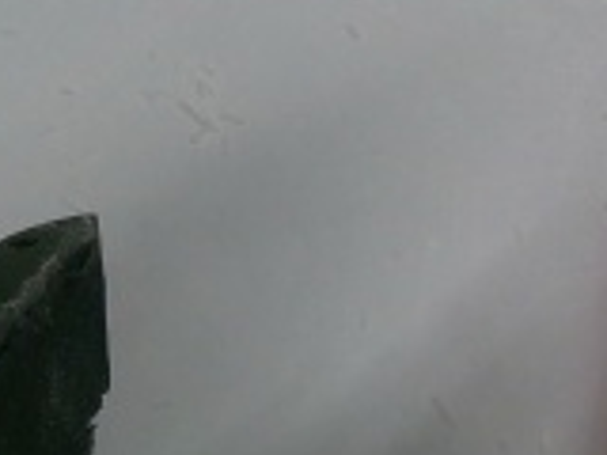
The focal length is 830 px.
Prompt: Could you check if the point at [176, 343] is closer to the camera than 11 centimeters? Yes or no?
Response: No.

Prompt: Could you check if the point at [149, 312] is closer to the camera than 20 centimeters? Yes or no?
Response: Yes.

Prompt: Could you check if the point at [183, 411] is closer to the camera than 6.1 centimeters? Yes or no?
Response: No.

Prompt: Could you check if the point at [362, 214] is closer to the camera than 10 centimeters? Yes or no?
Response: No.

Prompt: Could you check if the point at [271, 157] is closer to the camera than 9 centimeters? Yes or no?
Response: No.

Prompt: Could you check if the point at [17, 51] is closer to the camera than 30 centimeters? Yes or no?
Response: Yes.

